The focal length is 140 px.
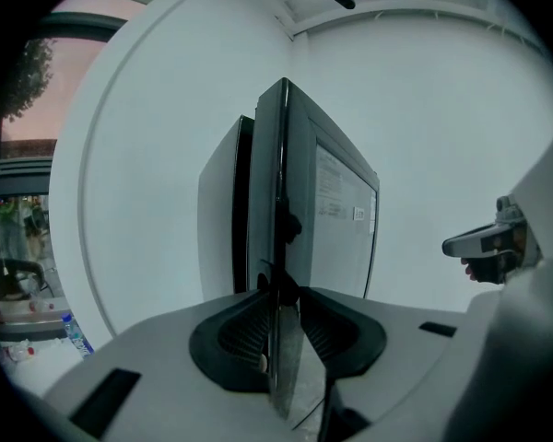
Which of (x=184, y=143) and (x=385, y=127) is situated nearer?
(x=184, y=143)

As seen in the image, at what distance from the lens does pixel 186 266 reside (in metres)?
0.400

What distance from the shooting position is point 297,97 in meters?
0.094

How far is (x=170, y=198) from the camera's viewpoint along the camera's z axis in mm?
357

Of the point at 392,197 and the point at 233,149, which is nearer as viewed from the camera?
the point at 233,149

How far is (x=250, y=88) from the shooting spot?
0.525m

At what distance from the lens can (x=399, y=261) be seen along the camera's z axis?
0.536 m

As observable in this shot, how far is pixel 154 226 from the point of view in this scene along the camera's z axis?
32.7 centimetres

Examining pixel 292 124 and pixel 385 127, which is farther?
pixel 385 127

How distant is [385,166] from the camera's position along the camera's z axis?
55.7cm

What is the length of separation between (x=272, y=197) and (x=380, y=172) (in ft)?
2.449

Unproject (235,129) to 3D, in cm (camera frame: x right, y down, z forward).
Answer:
(-4.8, -10.4, 13.8)

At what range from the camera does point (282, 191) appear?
96mm

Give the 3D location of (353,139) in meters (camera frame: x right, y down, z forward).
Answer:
(0.427, -0.456, 0.644)

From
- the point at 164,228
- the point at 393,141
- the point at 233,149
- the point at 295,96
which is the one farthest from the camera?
the point at 393,141

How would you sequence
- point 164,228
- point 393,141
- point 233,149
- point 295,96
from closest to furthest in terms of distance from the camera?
point 295,96
point 233,149
point 164,228
point 393,141

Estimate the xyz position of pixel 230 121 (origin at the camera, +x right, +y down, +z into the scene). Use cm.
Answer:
(-19.1, -40.9, 48.3)

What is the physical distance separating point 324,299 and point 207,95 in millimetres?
676

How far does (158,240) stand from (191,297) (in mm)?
222

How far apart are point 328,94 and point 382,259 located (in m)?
1.065

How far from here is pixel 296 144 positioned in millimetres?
97

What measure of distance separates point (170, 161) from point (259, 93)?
0.586 meters

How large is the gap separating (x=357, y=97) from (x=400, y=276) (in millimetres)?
1043
